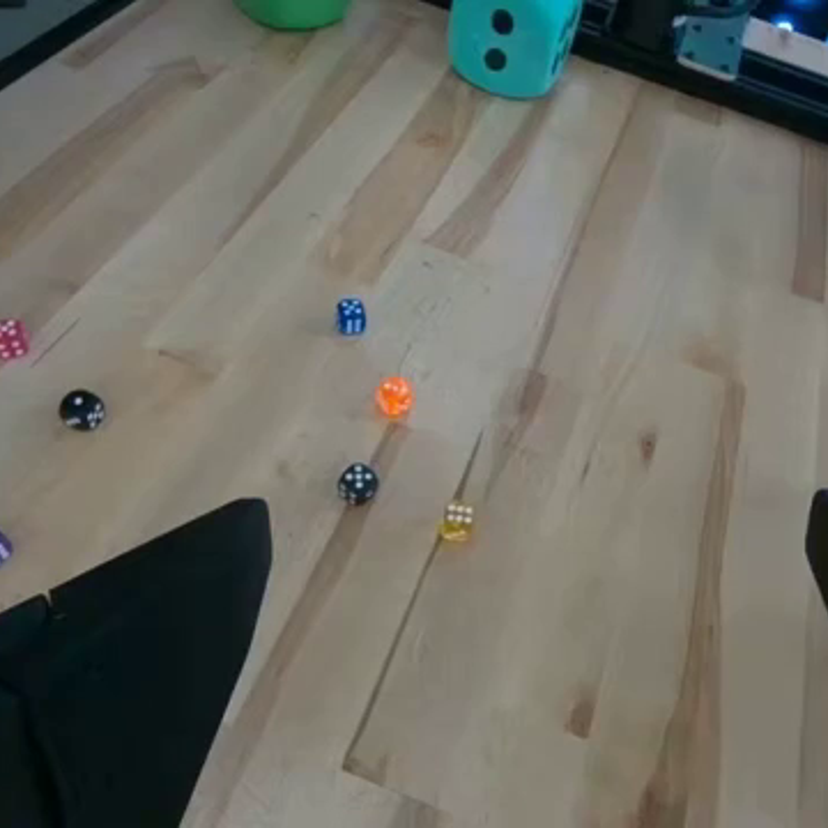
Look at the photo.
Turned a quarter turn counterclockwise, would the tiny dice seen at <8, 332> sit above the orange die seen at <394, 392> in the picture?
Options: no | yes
no
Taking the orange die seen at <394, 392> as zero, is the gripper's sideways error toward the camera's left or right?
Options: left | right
right
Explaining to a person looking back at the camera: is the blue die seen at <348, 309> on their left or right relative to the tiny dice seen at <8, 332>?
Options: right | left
left
